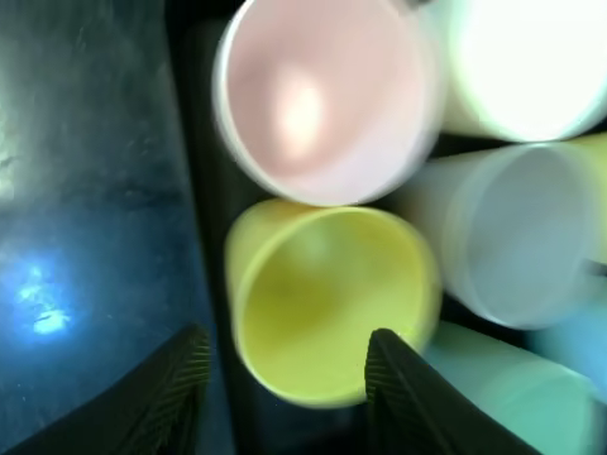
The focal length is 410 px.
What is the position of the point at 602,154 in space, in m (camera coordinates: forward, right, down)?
(0.204, 0.140, -0.034)

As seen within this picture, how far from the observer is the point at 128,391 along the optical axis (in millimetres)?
67

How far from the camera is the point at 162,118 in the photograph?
204 millimetres

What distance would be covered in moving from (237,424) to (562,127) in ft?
0.758

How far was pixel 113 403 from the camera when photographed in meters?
0.063

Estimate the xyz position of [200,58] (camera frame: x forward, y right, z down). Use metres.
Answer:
(0.207, -0.053, -0.087)

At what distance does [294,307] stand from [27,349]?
0.136 metres

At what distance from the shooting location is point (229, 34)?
0.117 metres

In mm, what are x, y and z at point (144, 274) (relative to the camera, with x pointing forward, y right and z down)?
(212, -85, 25)

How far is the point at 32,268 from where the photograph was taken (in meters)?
0.190

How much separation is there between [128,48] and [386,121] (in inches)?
5.12

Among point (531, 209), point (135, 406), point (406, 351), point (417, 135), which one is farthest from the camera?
point (531, 209)

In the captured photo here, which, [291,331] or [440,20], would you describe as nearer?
[440,20]

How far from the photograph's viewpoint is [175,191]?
0.212 m

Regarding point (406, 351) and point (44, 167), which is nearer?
point (406, 351)

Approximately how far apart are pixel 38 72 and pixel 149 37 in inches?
2.15

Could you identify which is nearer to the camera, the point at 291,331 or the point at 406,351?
the point at 406,351

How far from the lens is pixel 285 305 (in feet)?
0.678

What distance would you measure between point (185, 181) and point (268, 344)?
0.097m

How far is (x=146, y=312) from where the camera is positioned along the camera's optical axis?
0.704 feet

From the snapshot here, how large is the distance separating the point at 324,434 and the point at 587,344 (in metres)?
0.159

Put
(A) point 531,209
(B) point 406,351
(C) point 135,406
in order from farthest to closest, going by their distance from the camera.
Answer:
(A) point 531,209 → (B) point 406,351 → (C) point 135,406

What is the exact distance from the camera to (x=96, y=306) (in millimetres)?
204
